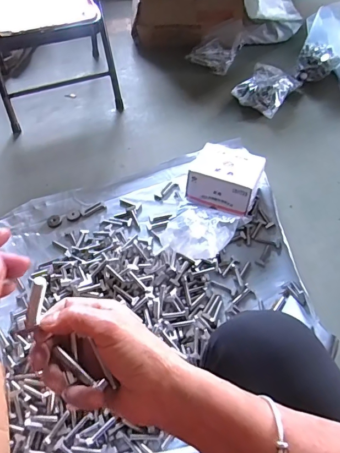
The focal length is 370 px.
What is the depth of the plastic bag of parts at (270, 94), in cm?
109.7
